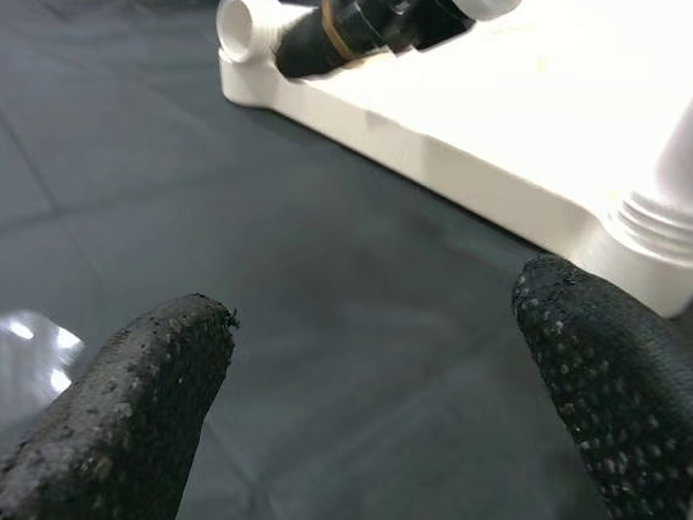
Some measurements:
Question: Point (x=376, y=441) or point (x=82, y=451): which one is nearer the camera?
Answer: Point (x=82, y=451) is nearer.

